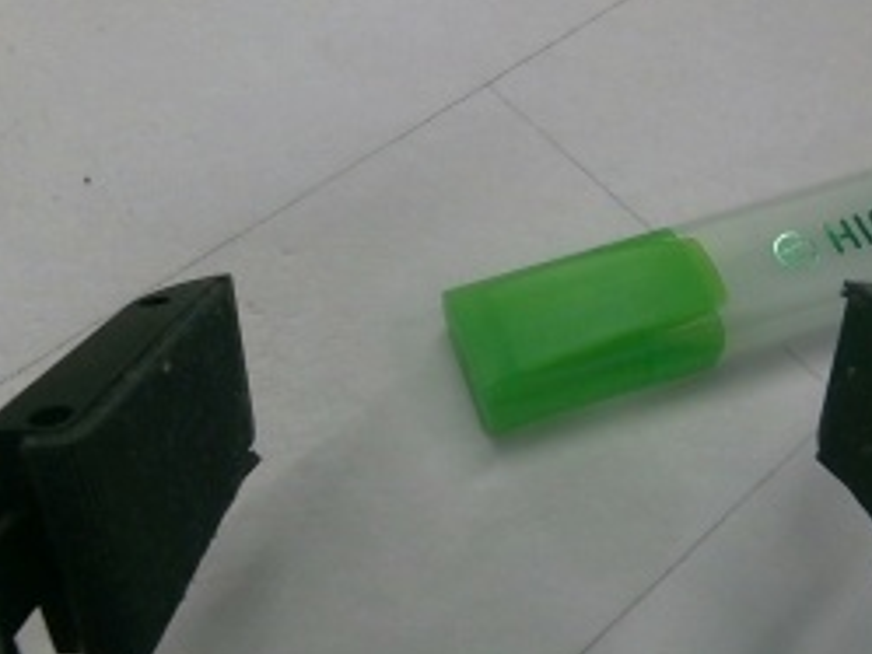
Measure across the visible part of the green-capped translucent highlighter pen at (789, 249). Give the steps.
Physical size ≈ 2.3 cm
Edge pixels: (775, 200), (812, 328)
Size in the image = √((812 − 775)² + (328 − 200)²) = 133 px
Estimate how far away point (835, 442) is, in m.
0.099
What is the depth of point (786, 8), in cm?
16.5
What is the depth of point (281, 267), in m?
0.138
